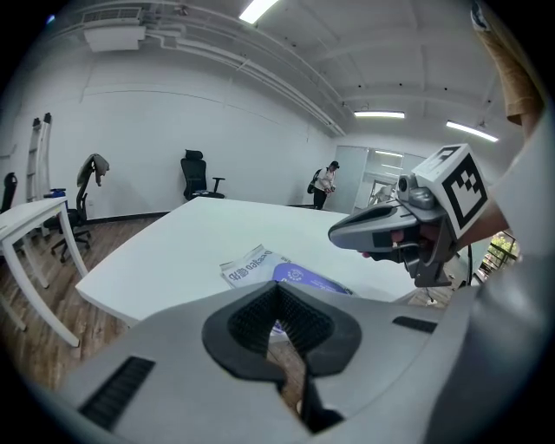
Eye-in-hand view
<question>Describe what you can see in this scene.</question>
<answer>A large white table stands in a white-walled room, with a flat purple and white printed item lying on it. A hand on the right holds a grey gripper device with a black and white square marker, and the jaws of another gripper are in the foreground. Office chairs, a ladder and a standing person are in the background.</answer>
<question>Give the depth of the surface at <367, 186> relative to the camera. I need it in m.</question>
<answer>3.69 m</answer>
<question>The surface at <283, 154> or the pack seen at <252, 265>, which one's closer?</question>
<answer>the pack seen at <252, 265></answer>
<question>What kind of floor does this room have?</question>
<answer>The floor looks like brown wood planks.</answer>
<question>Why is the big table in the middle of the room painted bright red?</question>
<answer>The big table isn't red; its top is white.</answer>
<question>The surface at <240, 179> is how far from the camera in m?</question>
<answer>2.68 m</answer>
